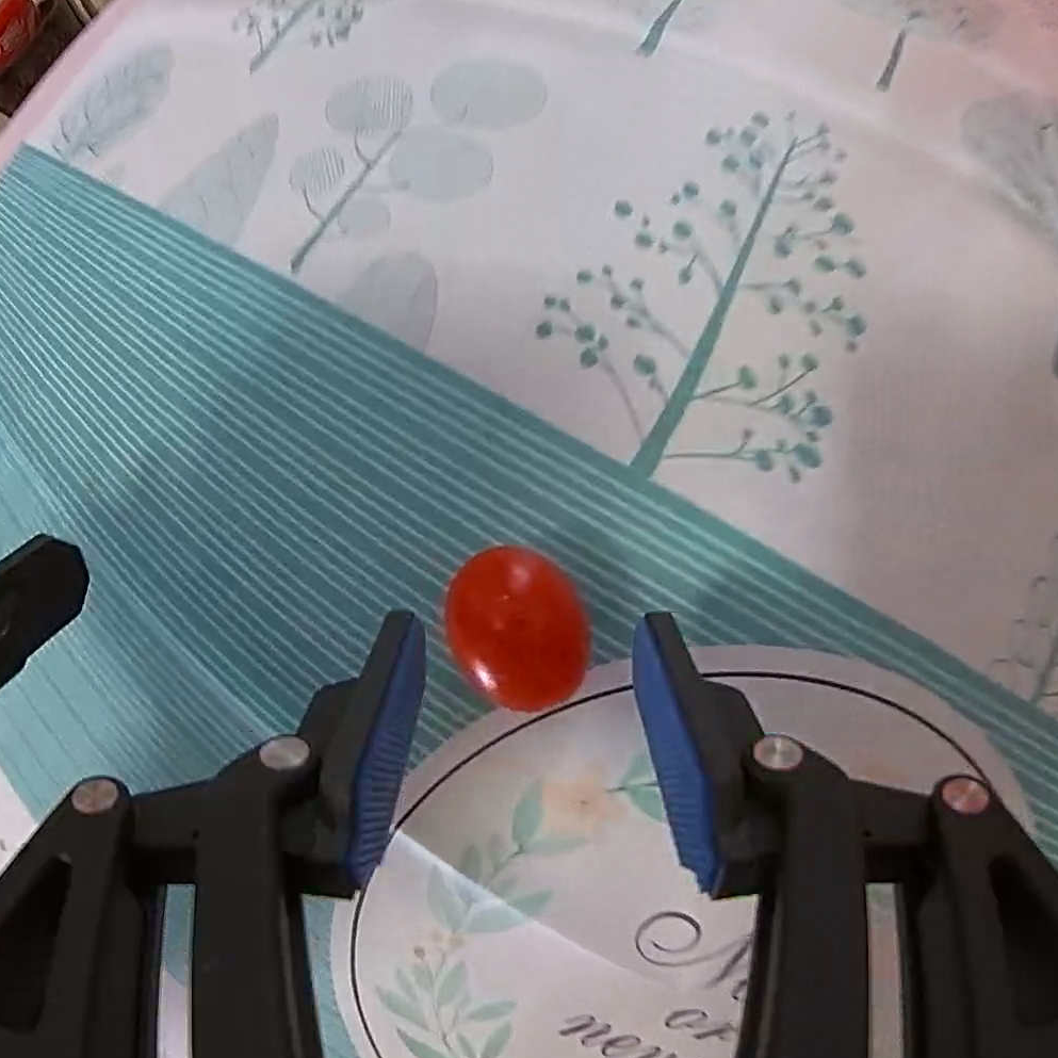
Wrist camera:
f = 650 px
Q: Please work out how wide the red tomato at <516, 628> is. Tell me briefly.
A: A gripper closing on the red tomato at <516, 628> needs an opening of about 2.9 centimeters.
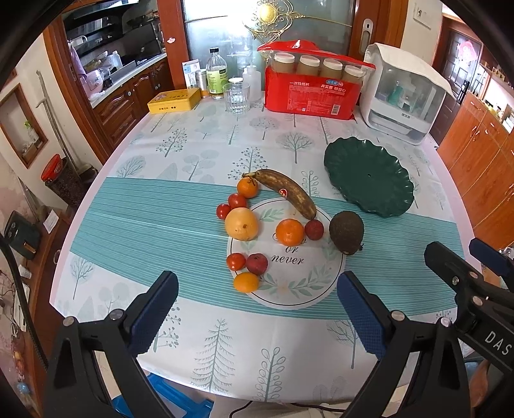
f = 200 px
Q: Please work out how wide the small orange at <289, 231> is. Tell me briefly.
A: A gripper closing on the small orange at <289, 231> needs an opening of about 4.6 centimeters.
